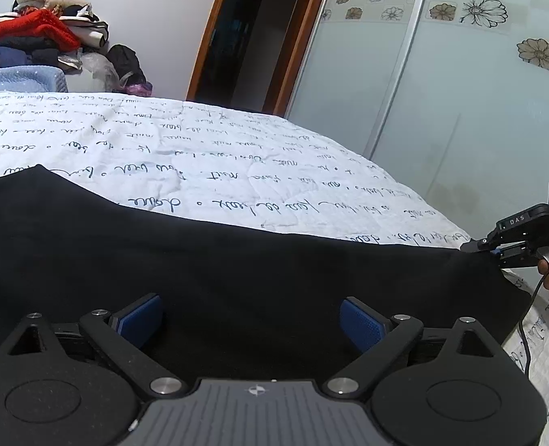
Operator: In this picture, how far from the camera is the white script-print bedspread @ [187, 151], in inches?
Robot: 14.5
Operator: What distance separates the black pants @ [219, 264] from the camera, in inches?
Robot: 7.1
Operator: what is distance of the mirrored wardrobe @ [461, 90] to the camera
Answer in inches.
Robot: 26.3
Operator: Say how far the mirrored wardrobe @ [461, 90] is from the white script-print bedspread @ [187, 151]. Answer in inches.
Robot: 30.1
Operator: Estimate the camera's range to the point at [283, 213]. Answer in inches.
Robot: 11.6
